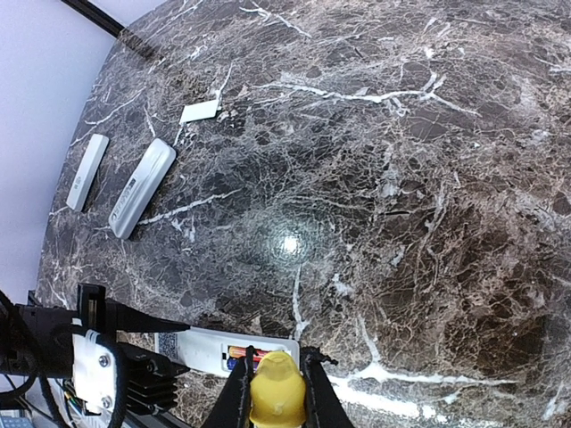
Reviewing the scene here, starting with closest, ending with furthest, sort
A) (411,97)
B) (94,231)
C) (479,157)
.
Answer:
(479,157) < (411,97) < (94,231)

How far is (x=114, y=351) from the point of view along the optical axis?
13.4cm

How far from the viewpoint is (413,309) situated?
187 mm

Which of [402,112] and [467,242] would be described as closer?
[467,242]

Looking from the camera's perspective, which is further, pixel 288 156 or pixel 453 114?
pixel 288 156

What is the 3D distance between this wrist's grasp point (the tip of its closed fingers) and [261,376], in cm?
1.7

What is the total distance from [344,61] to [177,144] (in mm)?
218

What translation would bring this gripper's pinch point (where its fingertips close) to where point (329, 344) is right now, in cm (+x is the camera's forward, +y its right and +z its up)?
(11.5, 3.8, -4.3)

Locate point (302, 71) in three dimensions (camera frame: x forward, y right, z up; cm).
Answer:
(28.7, 2.6, 14.5)

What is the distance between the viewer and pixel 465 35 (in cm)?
21.0

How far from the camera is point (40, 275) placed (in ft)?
1.679

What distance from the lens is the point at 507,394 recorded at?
137 millimetres

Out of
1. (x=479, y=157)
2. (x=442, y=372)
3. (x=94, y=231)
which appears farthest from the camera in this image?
(x=94, y=231)

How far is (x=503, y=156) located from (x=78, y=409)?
62.2 centimetres

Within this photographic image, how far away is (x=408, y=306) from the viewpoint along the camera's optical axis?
0.190m

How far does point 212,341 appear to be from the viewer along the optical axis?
0.768 feet

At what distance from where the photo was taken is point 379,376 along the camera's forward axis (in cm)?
18.5

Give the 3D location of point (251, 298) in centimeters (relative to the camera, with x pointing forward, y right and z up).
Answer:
(25.1, -2.2, -7.0)

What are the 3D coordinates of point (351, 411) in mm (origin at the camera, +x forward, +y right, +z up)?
(186, 54, -143)

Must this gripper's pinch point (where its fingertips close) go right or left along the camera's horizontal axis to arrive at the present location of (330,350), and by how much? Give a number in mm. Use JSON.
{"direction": "right", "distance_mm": 39}

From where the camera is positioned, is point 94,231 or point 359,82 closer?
point 359,82

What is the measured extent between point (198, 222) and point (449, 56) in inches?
11.28

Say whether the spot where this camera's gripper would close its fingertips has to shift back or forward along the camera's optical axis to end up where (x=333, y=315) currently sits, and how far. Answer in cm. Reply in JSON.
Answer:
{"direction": "forward", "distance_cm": 12.0}

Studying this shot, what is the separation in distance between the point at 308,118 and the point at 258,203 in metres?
0.091

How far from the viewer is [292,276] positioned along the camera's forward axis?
238 millimetres

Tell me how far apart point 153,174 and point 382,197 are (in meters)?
0.256

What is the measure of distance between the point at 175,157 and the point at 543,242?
369mm
